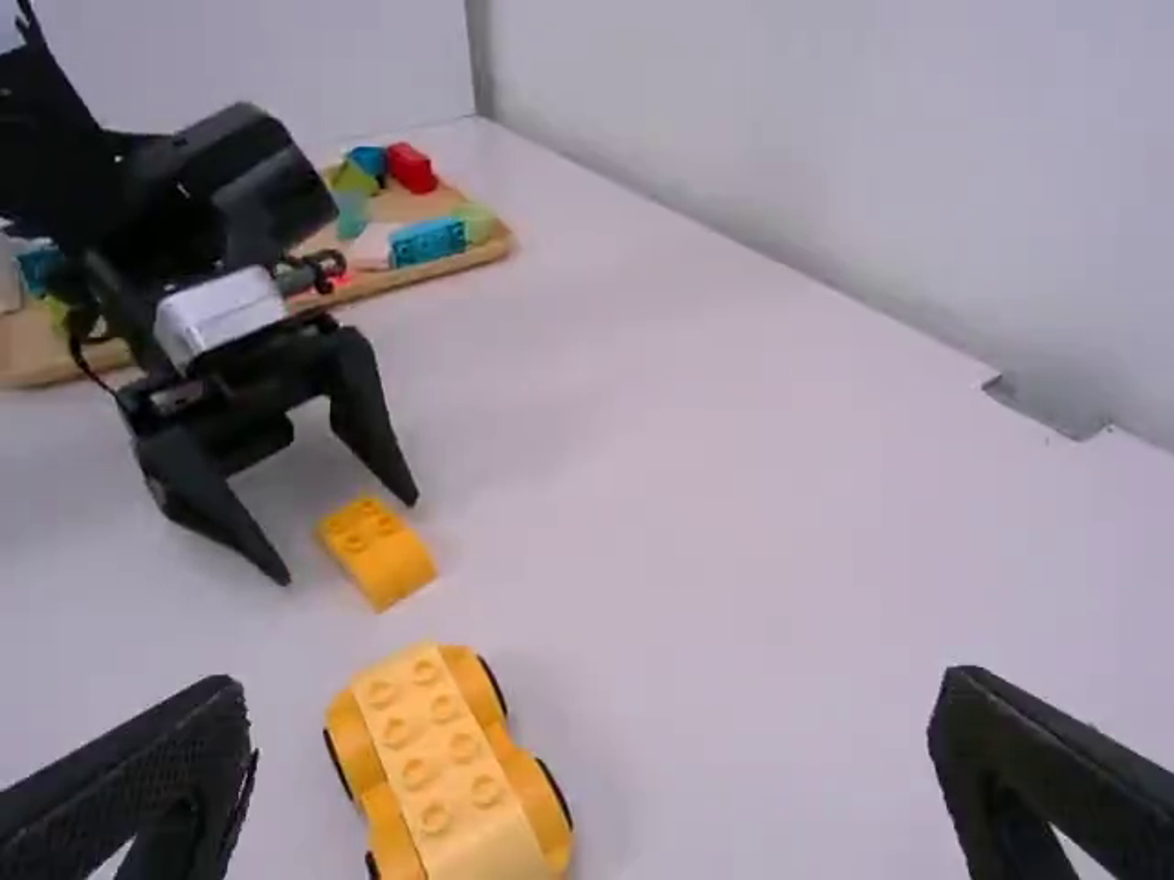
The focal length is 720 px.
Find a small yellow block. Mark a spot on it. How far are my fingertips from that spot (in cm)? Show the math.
Where the fingertips would meet: pixel (594, 711), depth ≈ 9.5 cm
Small yellow block: pixel (386, 558), depth ≈ 31.9 cm
Ahead = object depth - fingertip depth = 31.9 - 9.5 = 22.4 cm
Right of the fingertips ≈ -9.1 cm
Down from the fingertips ≈ 1.4 cm
Straight-line distance = √(ahead² + right² + down²) = √(22.4² + (-9.1)² + 1.4²) = 24.2 cm
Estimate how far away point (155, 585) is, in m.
0.331
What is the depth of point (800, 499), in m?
0.369
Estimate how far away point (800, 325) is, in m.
0.506
